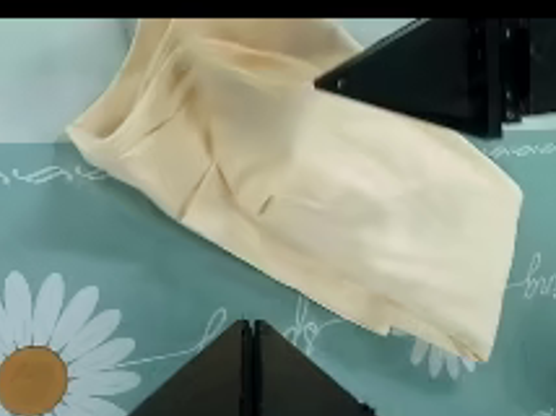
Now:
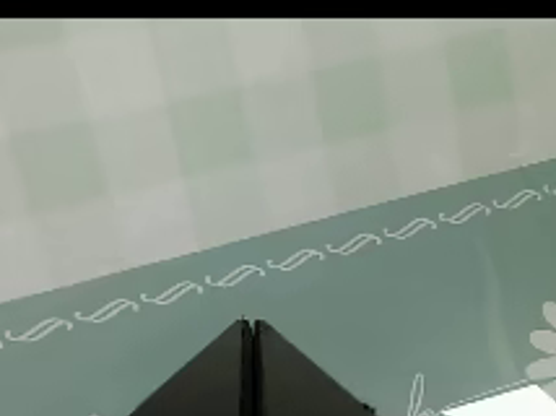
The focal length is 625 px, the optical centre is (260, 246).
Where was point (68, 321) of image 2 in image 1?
[6, 175]
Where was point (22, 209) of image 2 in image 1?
out of view
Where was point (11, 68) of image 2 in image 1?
out of view
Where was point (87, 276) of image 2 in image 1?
[26, 137]
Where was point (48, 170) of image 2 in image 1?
[6, 38]
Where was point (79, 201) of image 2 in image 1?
[29, 71]
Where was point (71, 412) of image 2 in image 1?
out of view
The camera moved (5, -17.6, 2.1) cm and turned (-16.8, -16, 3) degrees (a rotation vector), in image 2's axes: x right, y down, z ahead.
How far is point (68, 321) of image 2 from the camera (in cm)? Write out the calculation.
In image 1: (6, 175)
Lens distortion: small
With the camera's turn undone = (6, 175) rotated by (16.8, 16, -3) degrees = (175, -2)
Disparity in y = -2 - 321 = -323 px
Pixels from centre = -2 - 246 = -248 px
Depth = (focal length × move down - pixels from centre × move ahead) / disparity = (625 × (-17.6) - (-248) × 2.1) / (-323) = (-11000 - (-520.8)) / (-323) = -10479.2 / (-323) = 32.4 cm
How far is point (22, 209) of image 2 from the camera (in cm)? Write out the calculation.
In image 1: out of view, so can't triangulate
Estimated depth ≈ 31.1 cm
